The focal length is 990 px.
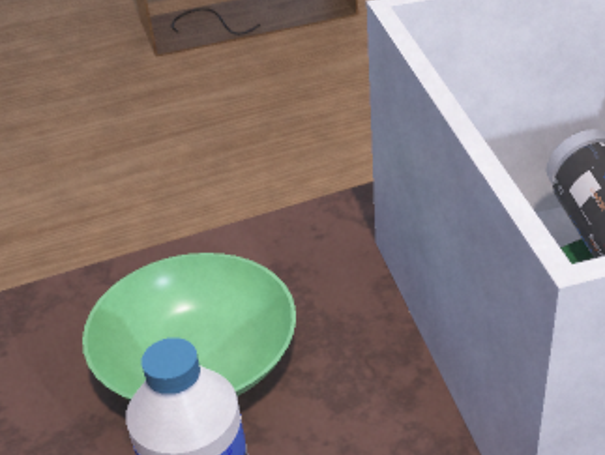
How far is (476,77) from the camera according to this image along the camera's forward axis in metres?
0.731

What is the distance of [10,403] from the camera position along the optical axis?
0.726 m

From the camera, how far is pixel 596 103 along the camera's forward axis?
77.6 centimetres

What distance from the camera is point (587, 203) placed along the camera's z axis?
2.336ft

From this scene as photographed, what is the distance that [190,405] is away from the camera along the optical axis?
1.816 ft

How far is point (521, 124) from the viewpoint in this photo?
0.770 meters

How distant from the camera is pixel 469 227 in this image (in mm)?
572
